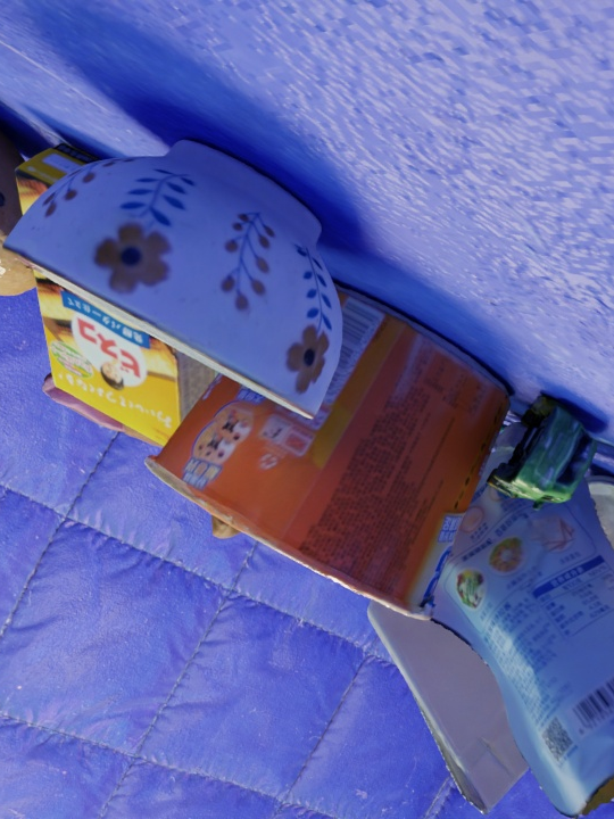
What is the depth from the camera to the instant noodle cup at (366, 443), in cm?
49.0
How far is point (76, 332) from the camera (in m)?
0.49
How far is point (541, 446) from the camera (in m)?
0.46
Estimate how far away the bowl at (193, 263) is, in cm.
35.1
